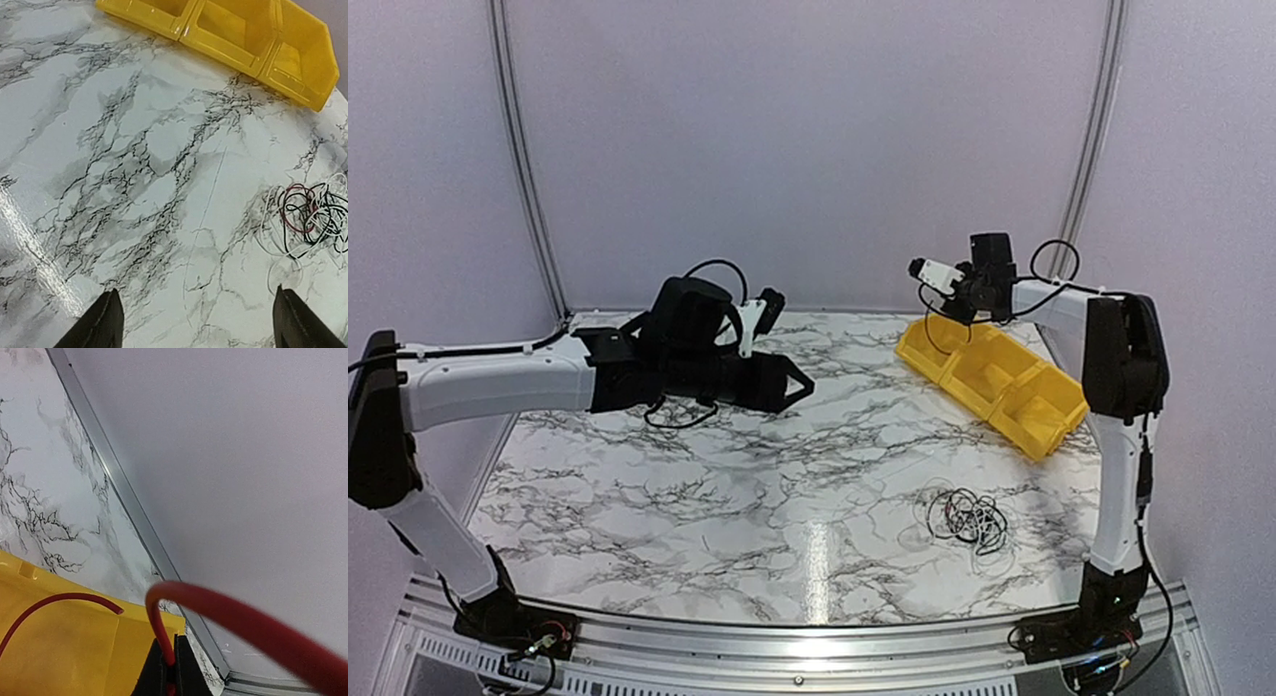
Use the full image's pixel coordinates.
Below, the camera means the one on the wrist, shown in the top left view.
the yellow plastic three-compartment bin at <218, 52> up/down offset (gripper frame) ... 1.8 centimetres up
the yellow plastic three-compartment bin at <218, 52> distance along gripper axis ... 36.6 centimetres
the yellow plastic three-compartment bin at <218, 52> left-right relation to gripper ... Right
